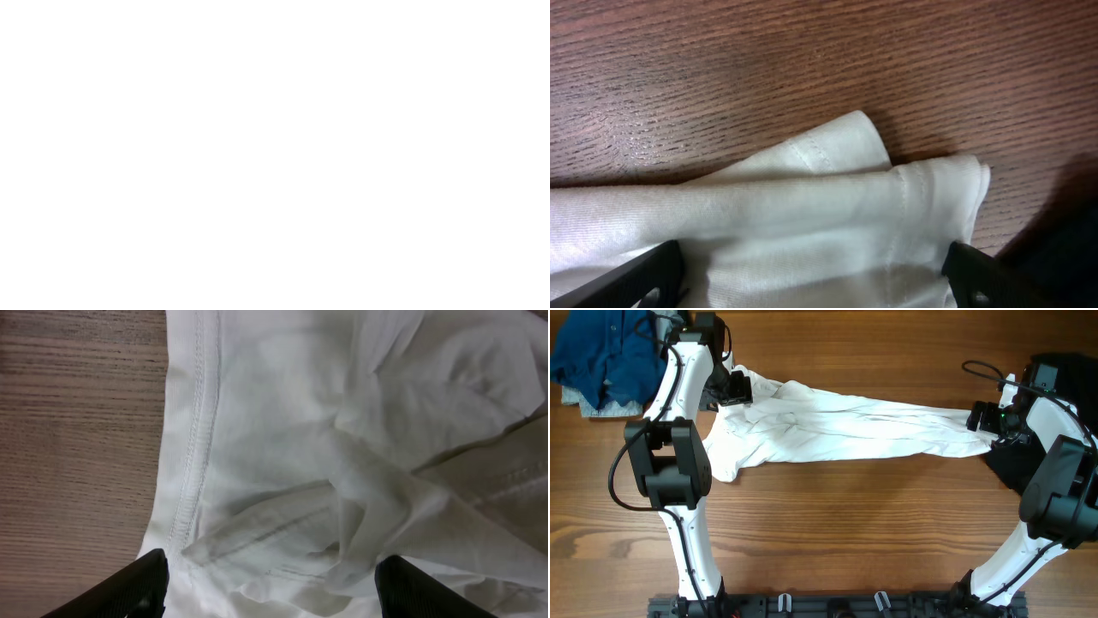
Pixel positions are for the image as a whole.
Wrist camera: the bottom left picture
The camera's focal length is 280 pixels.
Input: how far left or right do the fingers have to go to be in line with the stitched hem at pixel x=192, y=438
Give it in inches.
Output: left by 1.3 in
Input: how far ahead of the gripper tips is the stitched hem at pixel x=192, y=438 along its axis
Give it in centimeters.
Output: 3.6 cm
